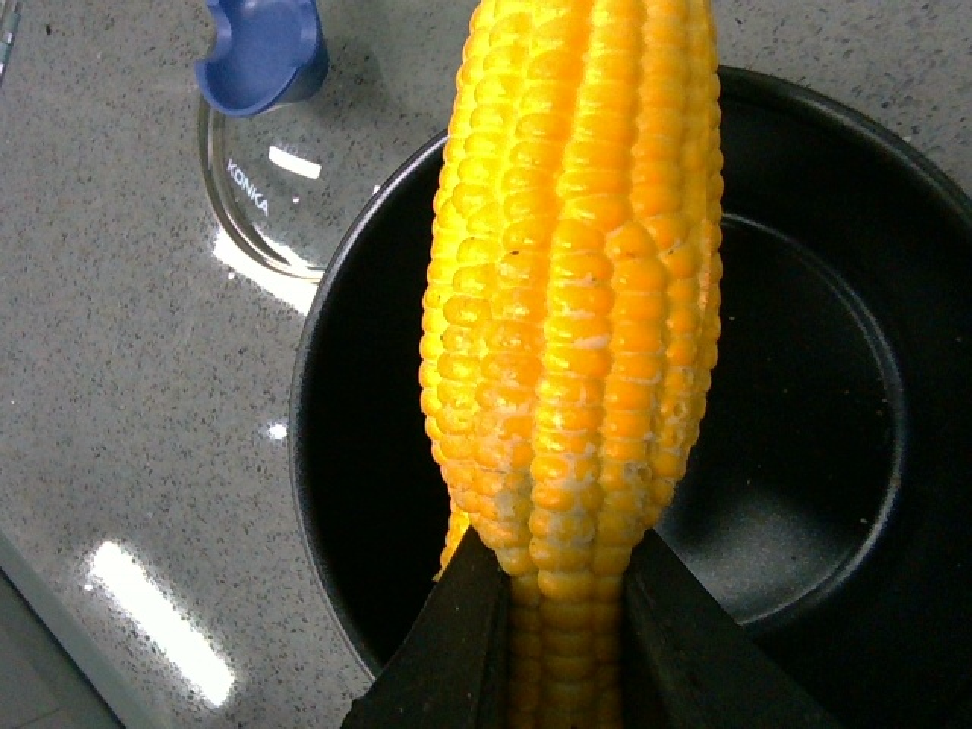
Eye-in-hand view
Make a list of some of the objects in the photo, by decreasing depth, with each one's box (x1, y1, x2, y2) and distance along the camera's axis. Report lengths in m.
1. clear glass lid: [199, 0, 477, 279]; 0.280 m
2. blue plastic object: [196, 0, 328, 117]; 0.225 m
3. black bowl: [292, 68, 972, 727]; 0.184 m

